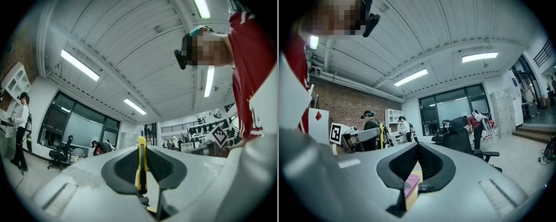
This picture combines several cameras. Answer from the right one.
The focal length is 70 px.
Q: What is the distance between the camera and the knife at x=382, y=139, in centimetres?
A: ~20.0 centimetres
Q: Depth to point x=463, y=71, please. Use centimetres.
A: ~212.5 centimetres
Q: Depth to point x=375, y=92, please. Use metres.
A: ~2.260 metres
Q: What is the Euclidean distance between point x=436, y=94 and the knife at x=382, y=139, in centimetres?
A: ~364.2 centimetres
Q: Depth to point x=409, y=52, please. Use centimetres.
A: ~135.6 centimetres
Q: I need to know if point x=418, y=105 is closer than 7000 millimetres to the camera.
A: yes
